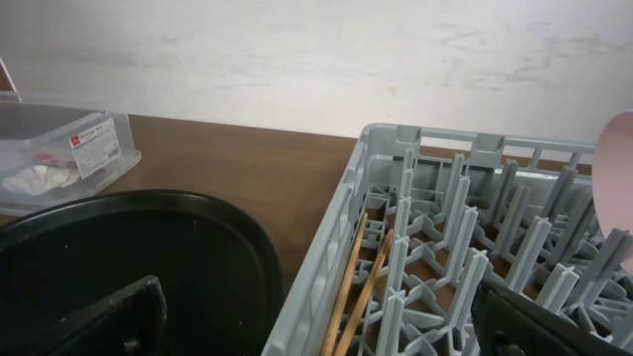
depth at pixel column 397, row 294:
0.192m
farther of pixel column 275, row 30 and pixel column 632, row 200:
pixel column 275, row 30
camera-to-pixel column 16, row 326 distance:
0.274m
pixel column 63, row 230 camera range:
0.382m
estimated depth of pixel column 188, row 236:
0.375m
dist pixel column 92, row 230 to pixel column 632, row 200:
0.526m
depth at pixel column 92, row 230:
0.383m
